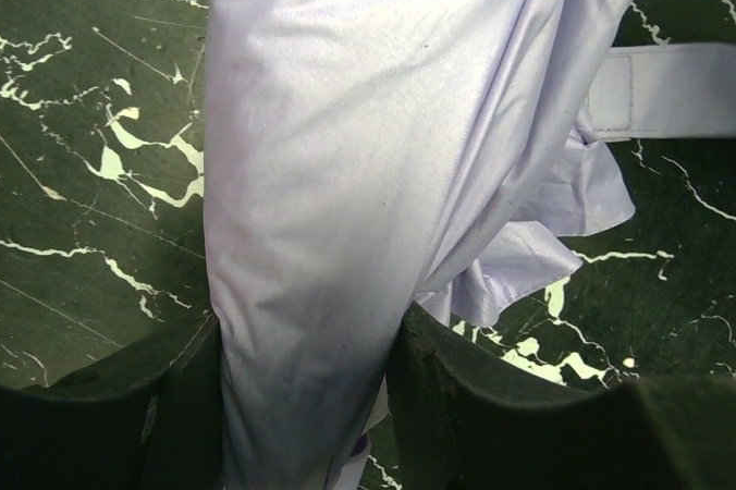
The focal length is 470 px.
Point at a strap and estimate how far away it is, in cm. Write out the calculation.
Location: (687, 89)
Edge pixels: (686, 44), (688, 137)
Span in the image = sqrt((688 - 686)**2 + (137 - 44)**2) = 93 px
Real span ~ 3.2 cm
Distance from the camera = focal length * real span / span in the image = 470 * 3.2 / 93 = 16.2 cm
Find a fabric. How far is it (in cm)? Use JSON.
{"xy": [408, 160], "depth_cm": 10.4}
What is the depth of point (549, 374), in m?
0.175
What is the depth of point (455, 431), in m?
0.066
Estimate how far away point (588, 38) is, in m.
0.123
